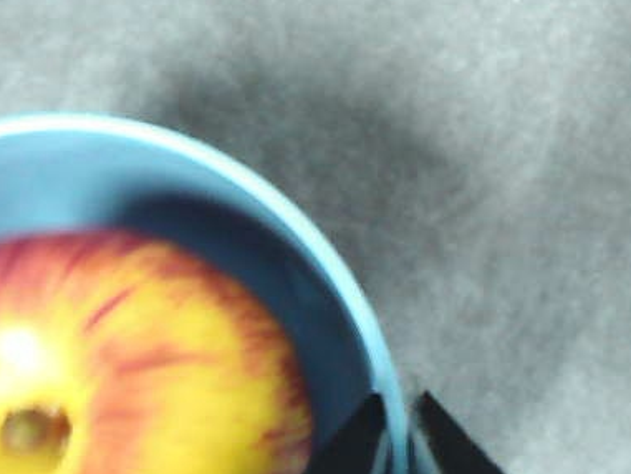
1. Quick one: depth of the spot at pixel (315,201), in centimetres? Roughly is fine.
17 centimetres.
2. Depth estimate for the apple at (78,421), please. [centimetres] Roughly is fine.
13 centimetres.
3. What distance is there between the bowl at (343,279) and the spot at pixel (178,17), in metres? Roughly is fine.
0.09 metres.
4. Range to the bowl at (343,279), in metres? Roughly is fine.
0.12 metres.
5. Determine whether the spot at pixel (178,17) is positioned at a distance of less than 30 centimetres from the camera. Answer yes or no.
Yes.
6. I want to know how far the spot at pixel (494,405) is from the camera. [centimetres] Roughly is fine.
16 centimetres.
